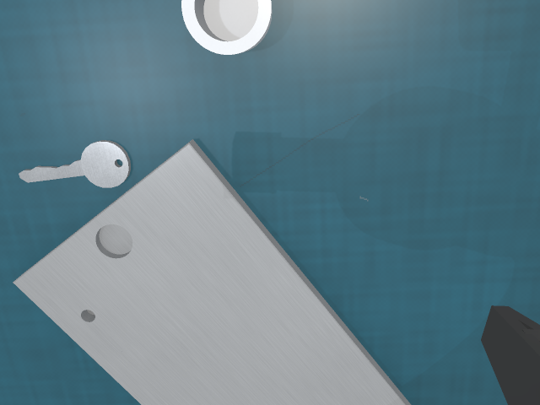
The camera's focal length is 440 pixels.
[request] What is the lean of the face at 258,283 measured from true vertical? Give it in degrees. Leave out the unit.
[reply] 90
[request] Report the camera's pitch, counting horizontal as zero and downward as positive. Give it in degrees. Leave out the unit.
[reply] 71
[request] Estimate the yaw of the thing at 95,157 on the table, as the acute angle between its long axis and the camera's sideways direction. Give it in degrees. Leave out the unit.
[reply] 17
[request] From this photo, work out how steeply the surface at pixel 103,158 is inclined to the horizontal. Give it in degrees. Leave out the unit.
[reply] 0
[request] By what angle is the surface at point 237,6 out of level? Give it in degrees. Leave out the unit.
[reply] 0
